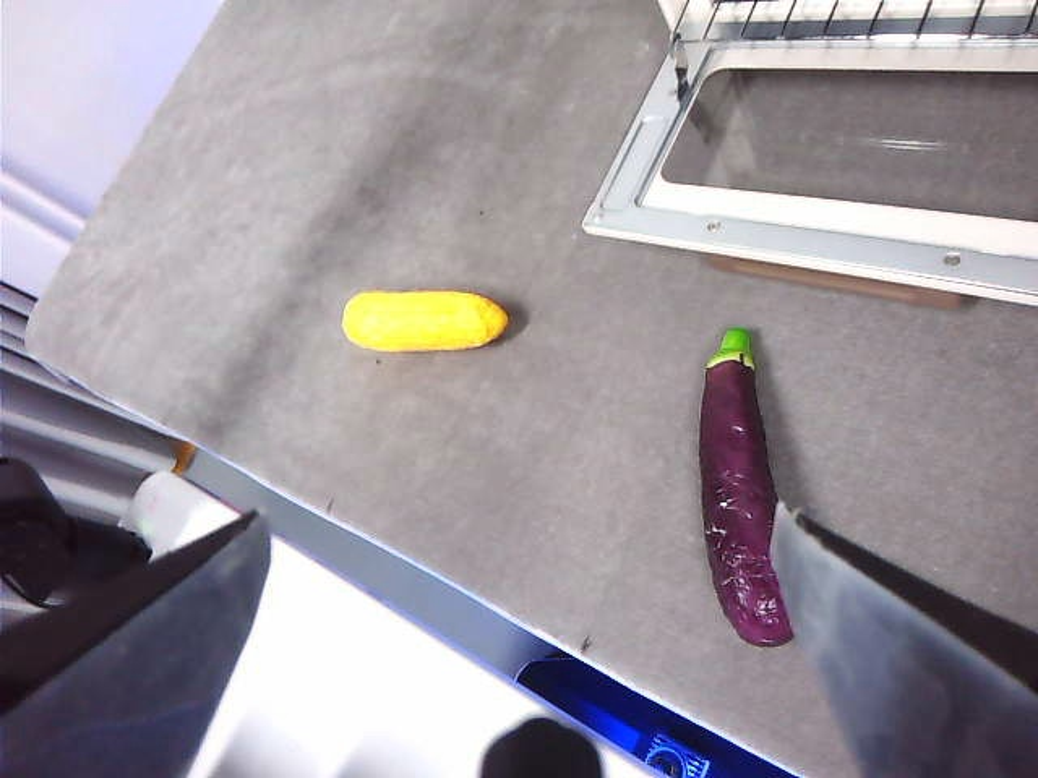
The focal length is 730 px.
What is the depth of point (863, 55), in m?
0.431
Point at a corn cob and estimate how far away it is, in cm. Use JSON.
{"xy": [425, 318], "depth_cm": 49.0}
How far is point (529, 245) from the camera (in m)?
0.524
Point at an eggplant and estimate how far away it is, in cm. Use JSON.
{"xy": [742, 488], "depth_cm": 35.2}
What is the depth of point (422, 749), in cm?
42.0
